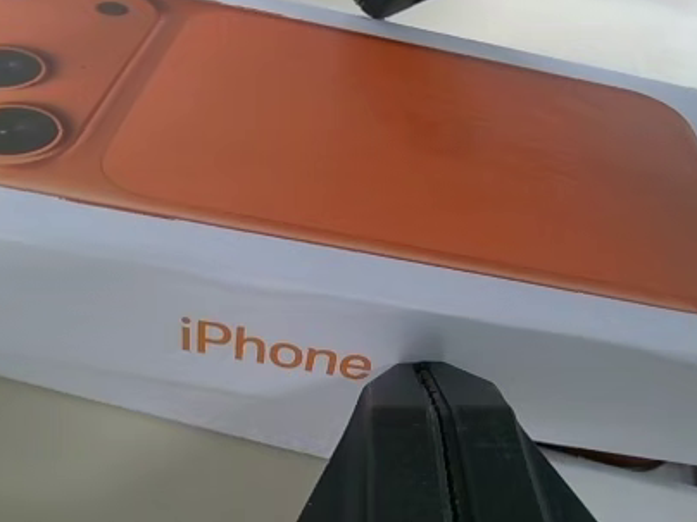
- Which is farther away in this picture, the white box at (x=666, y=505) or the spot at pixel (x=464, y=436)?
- The white box at (x=666, y=505) is further away.
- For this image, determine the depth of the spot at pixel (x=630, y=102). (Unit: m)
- About 0.156 metres from the camera.
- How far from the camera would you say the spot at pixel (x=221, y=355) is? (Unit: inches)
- Somewhere near 4.0 inches.
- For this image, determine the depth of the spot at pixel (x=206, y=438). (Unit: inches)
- It's roughly 4.8 inches from the lens.
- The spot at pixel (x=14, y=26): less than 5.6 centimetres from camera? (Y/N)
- N
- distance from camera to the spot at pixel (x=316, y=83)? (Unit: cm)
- Its depth is about 13.7 centimetres.
